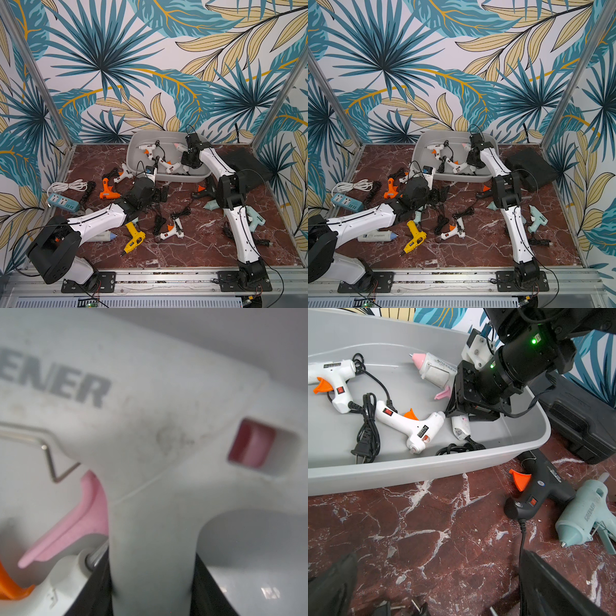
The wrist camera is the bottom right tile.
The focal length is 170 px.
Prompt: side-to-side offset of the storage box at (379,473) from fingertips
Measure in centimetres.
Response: 6.1 cm left

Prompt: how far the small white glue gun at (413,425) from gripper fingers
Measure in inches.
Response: Roughly 9.3 in

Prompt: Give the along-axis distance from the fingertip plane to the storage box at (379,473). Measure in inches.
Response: Roughly 3.6 in

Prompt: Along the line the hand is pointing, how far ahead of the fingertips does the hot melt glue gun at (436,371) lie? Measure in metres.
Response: Roughly 0.329 m

